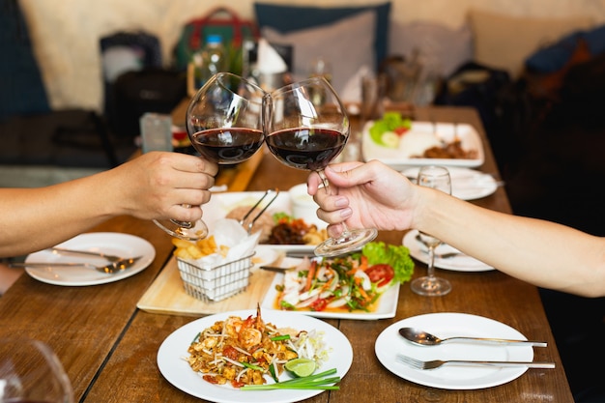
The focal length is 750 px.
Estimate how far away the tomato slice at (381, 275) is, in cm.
158.3
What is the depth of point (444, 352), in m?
1.33
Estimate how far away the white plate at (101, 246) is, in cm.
176.3
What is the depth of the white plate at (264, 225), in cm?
202.0
